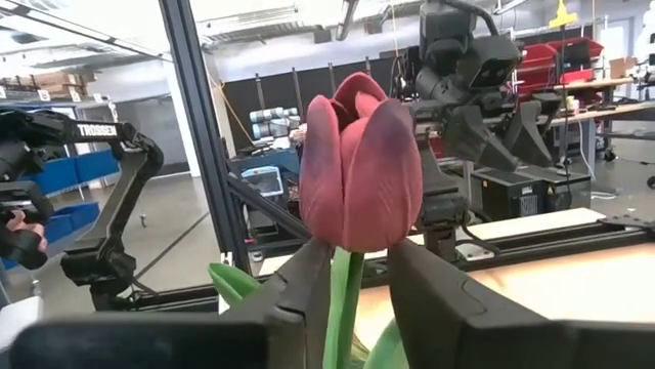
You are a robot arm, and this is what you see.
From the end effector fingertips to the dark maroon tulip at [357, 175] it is 2.9 cm.
